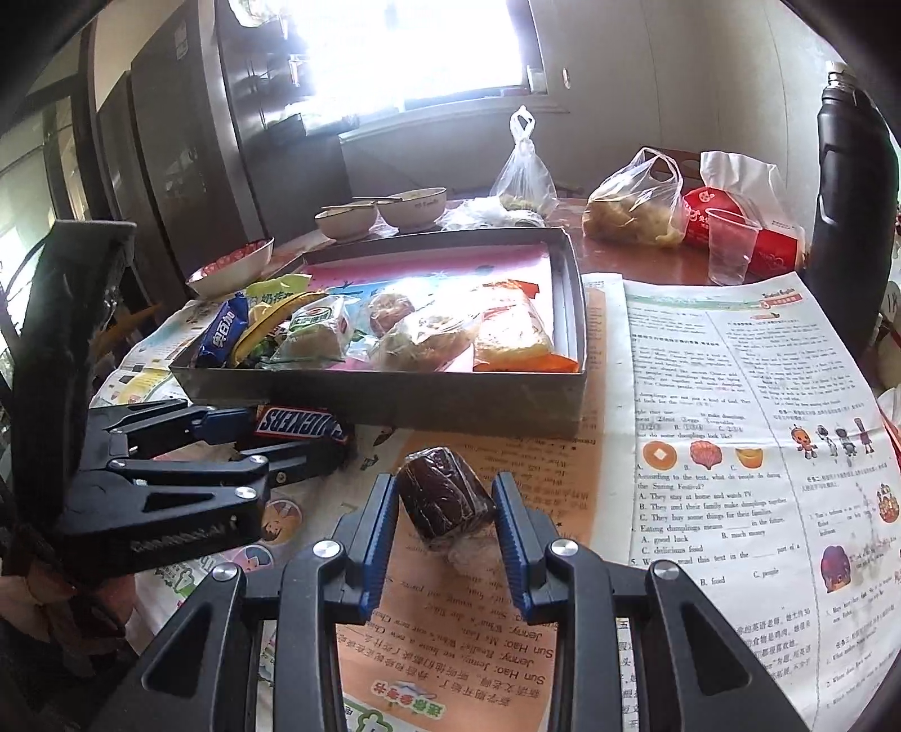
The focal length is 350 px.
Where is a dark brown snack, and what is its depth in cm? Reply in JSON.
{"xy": [445, 499], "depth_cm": 10.3}
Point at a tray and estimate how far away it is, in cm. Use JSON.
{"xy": [505, 405], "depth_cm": 15.4}
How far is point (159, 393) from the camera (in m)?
0.266
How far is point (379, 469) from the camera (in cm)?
16.7
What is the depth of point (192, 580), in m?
0.121
